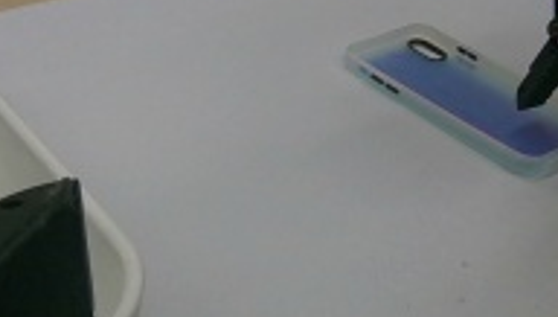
Depth reading at the point at (233, 94)? No need to be exact. Answer: 359 mm
Is it the case that the point at (7, 269) lies farther from the camera than the point at (318, 251)? Answer: no
distance camera the point at (77, 33)
No need to be exact. Answer: 410 mm
how far is it the point at (7, 269) to the point at (550, 251)
No need to be exact. Answer: 245 mm
Estimate the distance between the camera and the point at (204, 289). No need to be exact. Answer: 237 mm
Find the depth of the point at (376, 251). No need to be exact. Answer: 260 mm
How far is the point at (550, 251) from me, looking through this camera? No need to be exact. Answer: 265 mm
